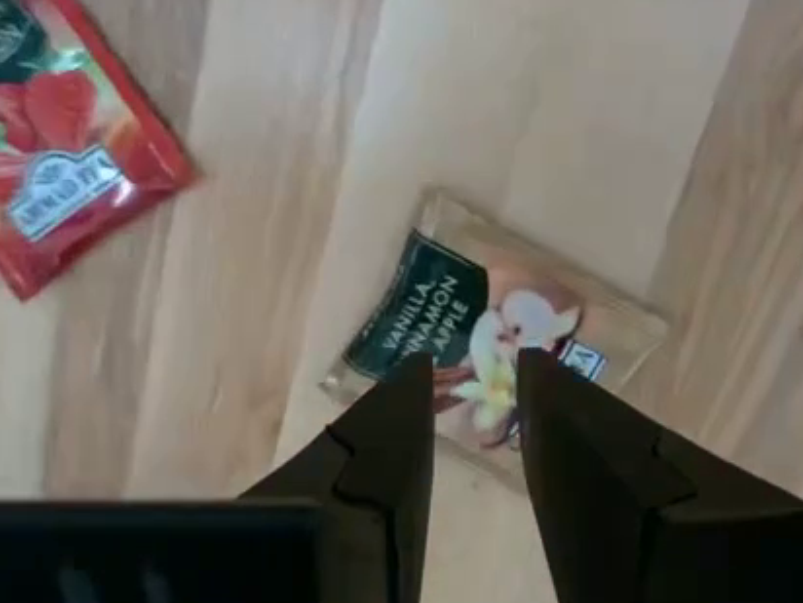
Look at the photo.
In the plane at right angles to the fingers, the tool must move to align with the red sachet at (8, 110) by 12 cm to the left and 4 cm up.
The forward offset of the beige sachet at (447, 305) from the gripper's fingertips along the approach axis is 6 cm.
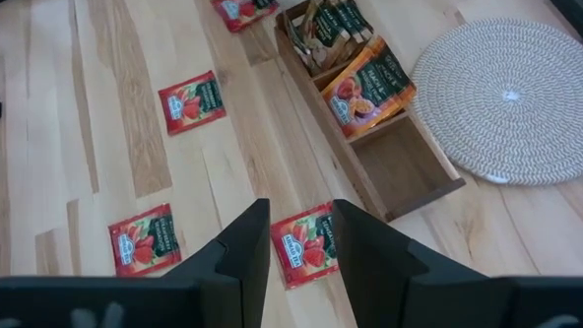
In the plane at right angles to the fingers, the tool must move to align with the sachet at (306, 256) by 3 cm to the right and 15 cm down.
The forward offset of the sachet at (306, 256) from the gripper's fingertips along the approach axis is 17 cm.
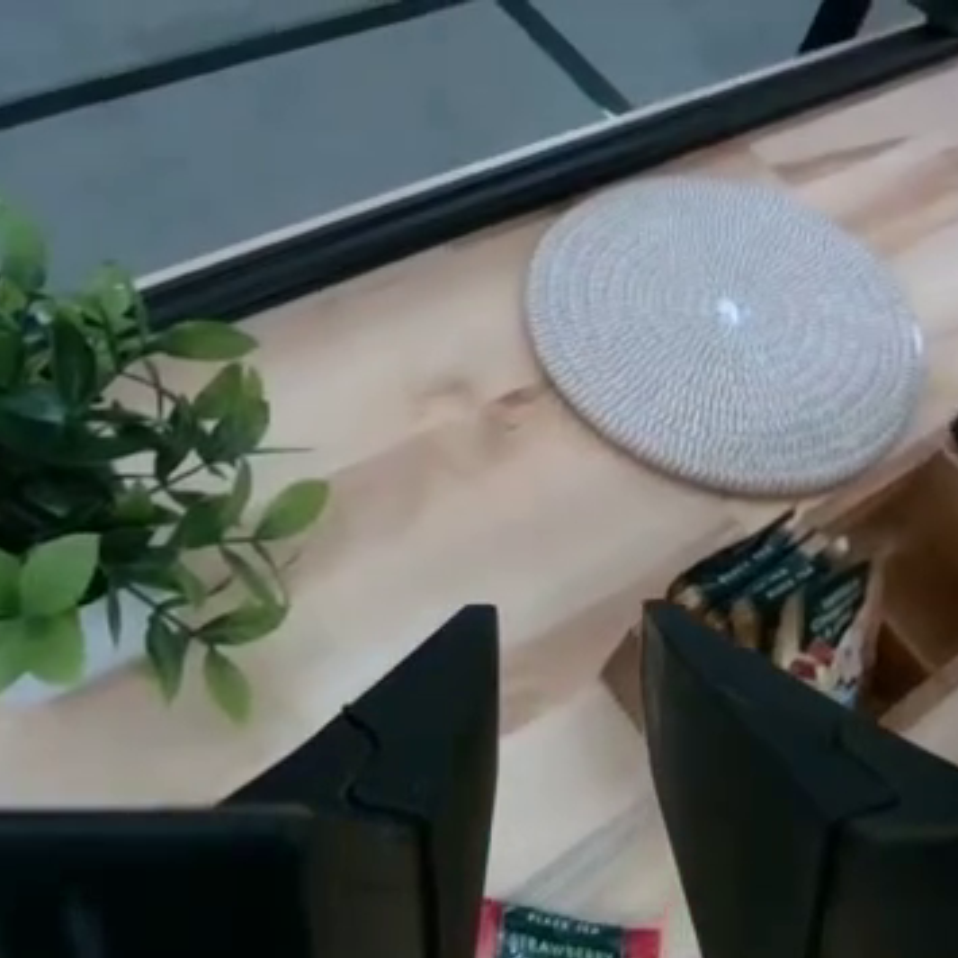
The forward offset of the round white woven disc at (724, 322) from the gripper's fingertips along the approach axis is 33 cm.
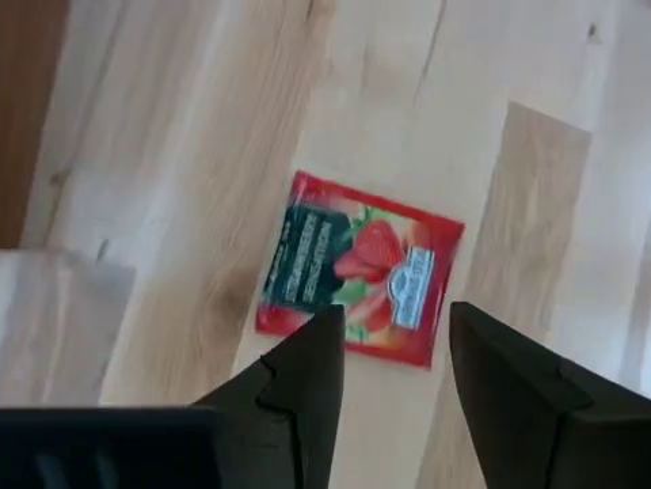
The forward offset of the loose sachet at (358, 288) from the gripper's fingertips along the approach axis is 7 cm.
